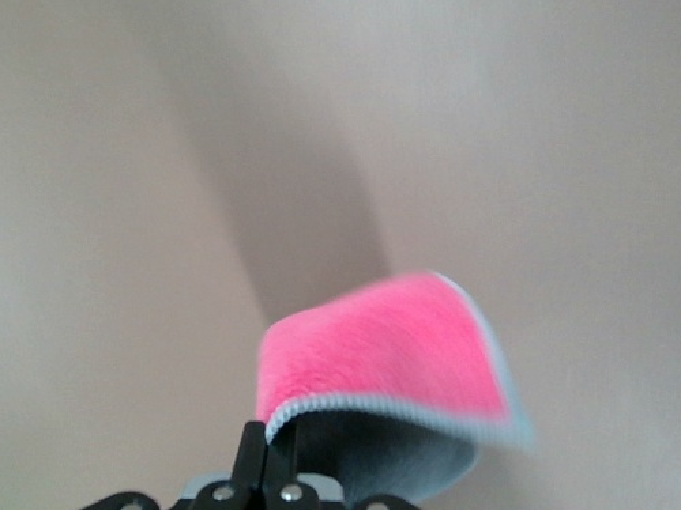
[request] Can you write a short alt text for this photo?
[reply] A black gripper holds a folded pink and grey cloth with a light blue edge above a plain pale surface.
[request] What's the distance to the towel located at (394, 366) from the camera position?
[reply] 0.190 metres
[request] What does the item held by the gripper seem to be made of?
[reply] It seems to be made of a soft, fuzzy fabric, possibly microfiber.
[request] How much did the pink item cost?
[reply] I can't tell what it cost from the photo.
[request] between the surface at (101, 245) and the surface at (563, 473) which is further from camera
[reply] The surface at (101, 245)
